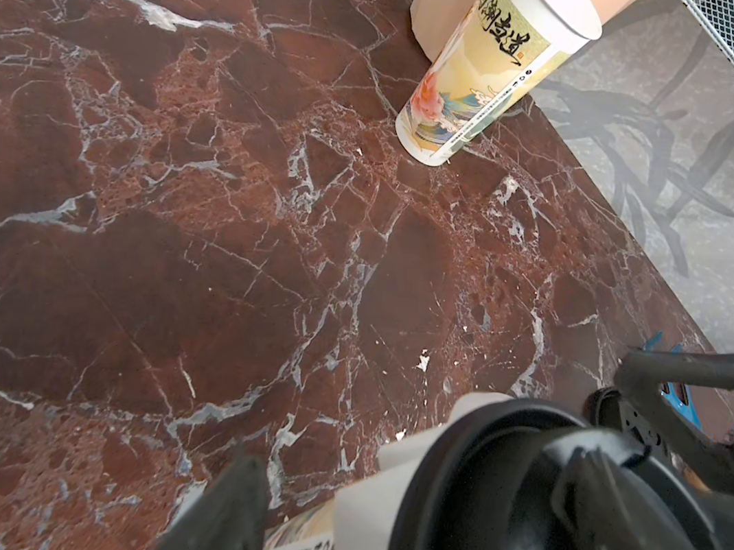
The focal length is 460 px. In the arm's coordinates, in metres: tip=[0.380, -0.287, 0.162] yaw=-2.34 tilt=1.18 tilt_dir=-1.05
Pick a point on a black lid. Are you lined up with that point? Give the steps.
Black lid: pixel (480, 449)
Spot straight below the gripper: (417, 479)
Gap right in the image ~ 0.014 m
Gap up in the image ~ 0.006 m
Image right, in the arm's axes = (cos(yaw), sin(yaw)) = (cos(-2.34), sin(-2.34)) = (-0.696, -0.718)
Image up, in the arm's axes = (-sin(yaw), cos(yaw)) = (0.718, -0.696)
Move = gap right * image right + gap up * image up = 0.014 * (-0.696, -0.718) + 0.006 * (0.718, -0.696) = (-0.005, -0.014) m
New position = tip + move = (0.380, -0.287) + (-0.005, -0.014) = (0.375, -0.301) m
Length of the move = sqrt((-0.005)**2 + (-0.014)**2) = 0.015 m
Lined up (within 0.02 m)? 0.015 < 0.02, so yes
